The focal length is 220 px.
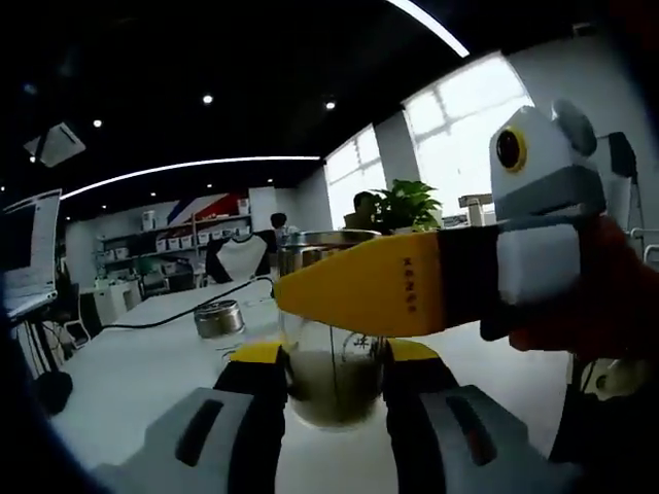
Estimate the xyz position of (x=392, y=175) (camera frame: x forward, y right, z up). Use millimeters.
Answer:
(2912, 796, 1010)

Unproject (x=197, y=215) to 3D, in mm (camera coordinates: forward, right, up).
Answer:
(4293, -3277, 718)

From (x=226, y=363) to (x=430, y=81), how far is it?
10.218ft

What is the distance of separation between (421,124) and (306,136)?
7.098ft

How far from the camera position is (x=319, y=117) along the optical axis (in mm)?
3106

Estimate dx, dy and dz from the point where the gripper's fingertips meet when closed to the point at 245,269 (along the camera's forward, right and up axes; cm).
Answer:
(100.8, -50.8, -7.7)

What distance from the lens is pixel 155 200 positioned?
12.406 feet

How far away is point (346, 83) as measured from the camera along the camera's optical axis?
2.327 metres

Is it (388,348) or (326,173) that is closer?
(388,348)

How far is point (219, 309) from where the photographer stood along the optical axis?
0.151 meters

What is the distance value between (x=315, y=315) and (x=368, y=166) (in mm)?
3625

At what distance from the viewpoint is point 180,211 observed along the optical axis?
4.114m

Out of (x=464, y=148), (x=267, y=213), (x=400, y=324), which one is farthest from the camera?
(x=267, y=213)

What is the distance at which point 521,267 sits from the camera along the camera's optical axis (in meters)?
0.040

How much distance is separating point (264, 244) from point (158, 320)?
838mm

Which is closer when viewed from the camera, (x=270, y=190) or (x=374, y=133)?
(x=374, y=133)

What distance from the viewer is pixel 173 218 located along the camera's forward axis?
3992 mm

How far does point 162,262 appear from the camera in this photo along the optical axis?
368.2 centimetres

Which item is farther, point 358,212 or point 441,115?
point 441,115

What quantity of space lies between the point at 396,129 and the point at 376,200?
227.9cm

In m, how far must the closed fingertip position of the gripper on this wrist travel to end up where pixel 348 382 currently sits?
0.045

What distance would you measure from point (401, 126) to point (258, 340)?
310.0 centimetres

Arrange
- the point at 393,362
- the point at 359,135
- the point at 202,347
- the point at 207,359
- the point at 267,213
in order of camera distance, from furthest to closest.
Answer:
the point at 267,213 > the point at 359,135 > the point at 202,347 > the point at 207,359 > the point at 393,362

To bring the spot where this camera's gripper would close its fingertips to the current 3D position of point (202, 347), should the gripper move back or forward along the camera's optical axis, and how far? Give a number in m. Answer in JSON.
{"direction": "forward", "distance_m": 0.131}

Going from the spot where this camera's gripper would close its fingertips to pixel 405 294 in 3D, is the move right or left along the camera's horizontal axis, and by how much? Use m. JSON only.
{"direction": "right", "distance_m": 0.018}

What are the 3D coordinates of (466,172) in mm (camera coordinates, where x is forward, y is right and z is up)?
(2021, 1460, 830)

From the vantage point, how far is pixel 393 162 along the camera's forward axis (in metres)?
2.849
